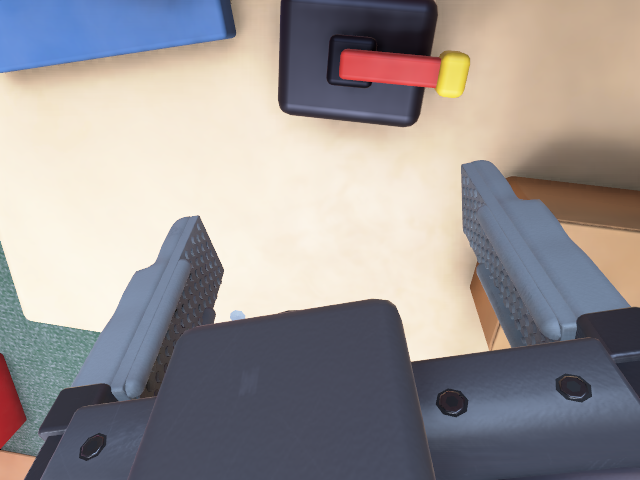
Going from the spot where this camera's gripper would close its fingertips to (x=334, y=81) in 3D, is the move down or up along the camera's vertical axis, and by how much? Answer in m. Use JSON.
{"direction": "up", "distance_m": 0.094}

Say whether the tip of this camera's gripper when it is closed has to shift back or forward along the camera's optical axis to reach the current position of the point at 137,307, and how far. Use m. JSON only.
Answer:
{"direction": "back", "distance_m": 0.041}

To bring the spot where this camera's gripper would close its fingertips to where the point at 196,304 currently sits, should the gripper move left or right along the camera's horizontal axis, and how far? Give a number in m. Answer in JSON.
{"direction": "left", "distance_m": 0.046}

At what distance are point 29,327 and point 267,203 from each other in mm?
1657

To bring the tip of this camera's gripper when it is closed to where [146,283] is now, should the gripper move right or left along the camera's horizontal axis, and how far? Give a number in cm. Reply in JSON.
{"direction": "left", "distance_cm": 5.6}

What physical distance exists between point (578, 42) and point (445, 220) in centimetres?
16.3

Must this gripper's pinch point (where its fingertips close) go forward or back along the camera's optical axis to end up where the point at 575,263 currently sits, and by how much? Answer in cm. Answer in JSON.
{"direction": "back", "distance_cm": 6.3}

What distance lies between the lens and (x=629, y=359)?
74mm

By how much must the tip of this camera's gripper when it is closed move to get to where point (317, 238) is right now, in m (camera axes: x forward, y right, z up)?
(0.247, -0.007, -0.006)

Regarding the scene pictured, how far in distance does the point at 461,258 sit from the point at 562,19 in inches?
7.96

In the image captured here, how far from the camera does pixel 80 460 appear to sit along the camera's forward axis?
0.071m

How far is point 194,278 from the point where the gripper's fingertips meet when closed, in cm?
5.4

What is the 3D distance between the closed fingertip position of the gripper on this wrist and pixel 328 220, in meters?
0.237

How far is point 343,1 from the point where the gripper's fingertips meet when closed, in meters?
0.170

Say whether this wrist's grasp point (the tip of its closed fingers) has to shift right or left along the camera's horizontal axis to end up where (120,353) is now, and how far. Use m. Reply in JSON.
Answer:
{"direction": "left", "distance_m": 0.054}

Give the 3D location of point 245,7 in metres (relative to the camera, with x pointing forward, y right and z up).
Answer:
(0.323, -0.057, 0.179)

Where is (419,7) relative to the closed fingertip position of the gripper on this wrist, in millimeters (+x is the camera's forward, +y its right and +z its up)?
(93, 55, 132)

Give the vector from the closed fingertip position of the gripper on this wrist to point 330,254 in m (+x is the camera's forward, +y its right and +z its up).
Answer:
(0.253, 0.006, -0.021)

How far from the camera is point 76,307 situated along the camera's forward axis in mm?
493

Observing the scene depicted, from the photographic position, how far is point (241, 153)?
377 mm
